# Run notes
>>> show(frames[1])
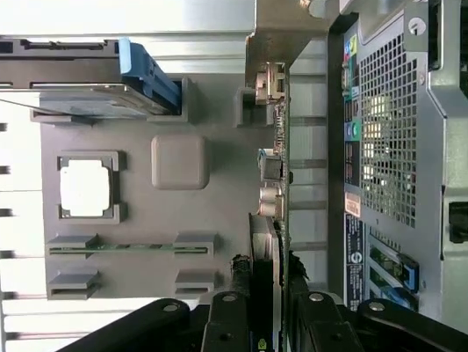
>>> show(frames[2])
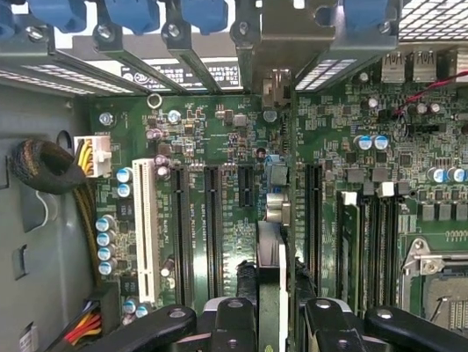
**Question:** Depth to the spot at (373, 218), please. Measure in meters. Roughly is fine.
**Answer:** 0.21 m

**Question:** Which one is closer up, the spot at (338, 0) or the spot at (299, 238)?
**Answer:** The spot at (338, 0)

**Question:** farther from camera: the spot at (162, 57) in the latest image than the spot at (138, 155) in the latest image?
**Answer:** No

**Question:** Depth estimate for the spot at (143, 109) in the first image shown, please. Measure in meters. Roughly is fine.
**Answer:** 0.25 m

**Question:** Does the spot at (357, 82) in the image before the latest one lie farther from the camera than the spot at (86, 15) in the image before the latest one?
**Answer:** No

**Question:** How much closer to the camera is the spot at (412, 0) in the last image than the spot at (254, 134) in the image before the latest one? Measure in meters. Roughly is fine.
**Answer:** 0.21 m

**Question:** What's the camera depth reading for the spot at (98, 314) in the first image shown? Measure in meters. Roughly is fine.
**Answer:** 0.34 m

